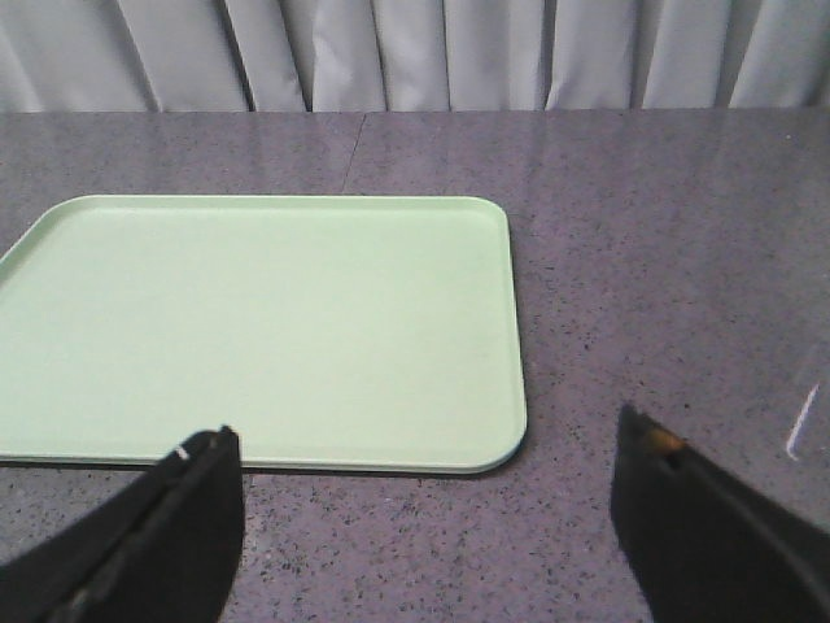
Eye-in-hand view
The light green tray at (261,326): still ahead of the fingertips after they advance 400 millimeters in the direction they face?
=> no
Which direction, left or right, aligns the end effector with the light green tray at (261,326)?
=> left
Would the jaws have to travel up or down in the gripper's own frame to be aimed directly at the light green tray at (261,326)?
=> down
